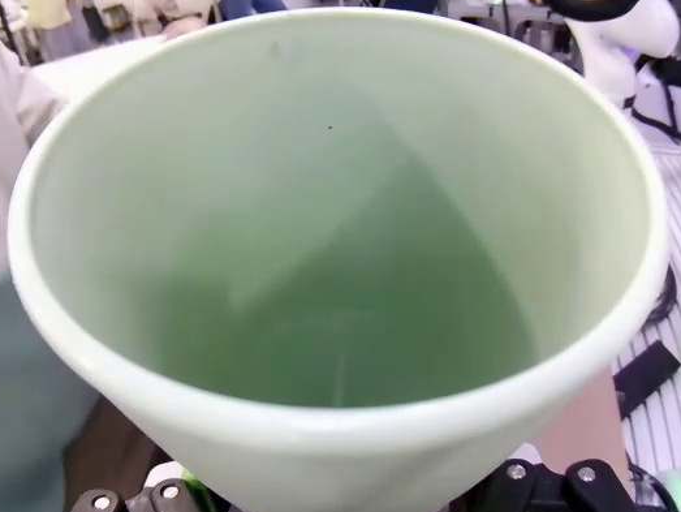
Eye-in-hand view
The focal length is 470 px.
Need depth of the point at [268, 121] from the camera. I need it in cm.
Somewhere near 11.4 cm.

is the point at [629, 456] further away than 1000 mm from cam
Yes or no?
No

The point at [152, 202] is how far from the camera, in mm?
Maybe 101 mm.

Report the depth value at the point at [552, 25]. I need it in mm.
Close to 1952 mm.

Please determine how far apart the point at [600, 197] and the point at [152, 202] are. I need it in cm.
roughly 9.3 cm

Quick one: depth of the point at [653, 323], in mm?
It's about 634 mm away.

